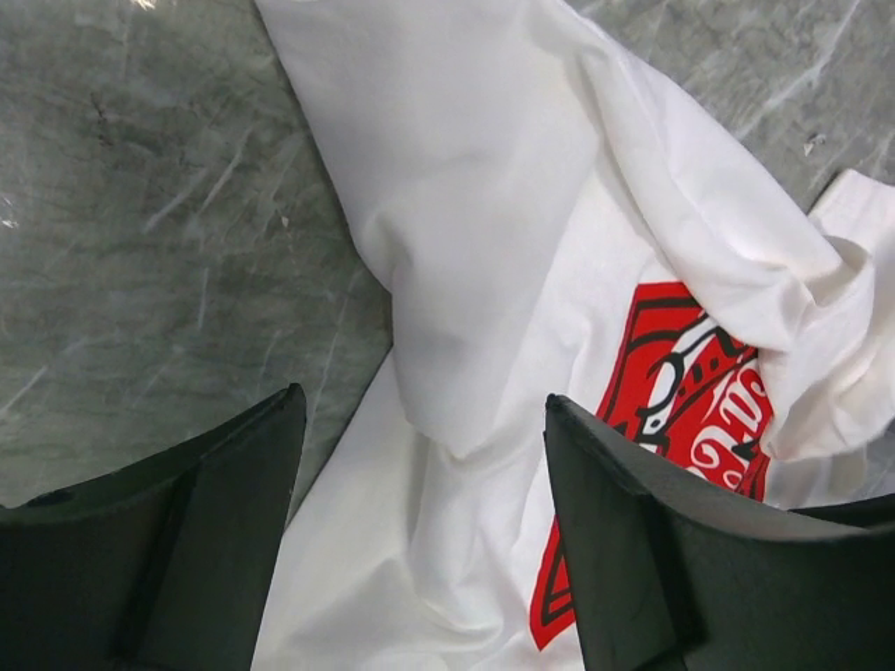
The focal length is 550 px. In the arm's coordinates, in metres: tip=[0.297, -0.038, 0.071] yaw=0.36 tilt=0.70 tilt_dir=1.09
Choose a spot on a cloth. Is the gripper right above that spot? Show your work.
Cloth: pixel (569, 236)
Going straight down, the gripper lands at: (339, 324)
Offset right in the picture ~ 0.104 m
Offset up in the picture ~ 0.021 m
Picture right, in the arm's axes = (cos(yaw), sin(yaw)) = (cos(0.36), sin(0.36)) = (0.936, 0.352)
Picture up, in the arm's axes = (-sin(yaw), cos(yaw)) = (-0.352, 0.936)
Move = offset right * picture right + offset up * picture up = 0.104 * (0.936, 0.352) + 0.021 * (-0.352, 0.936) = (0.090, 0.056) m
Target = tip + move = (0.297, -0.038) + (0.090, 0.056) = (0.387, 0.018) m
Length of the move = sqrt(0.090**2 + 0.056**2) = 0.106 m
Lined up (within 0.02 m)? 0.106 >= 0.02, so no
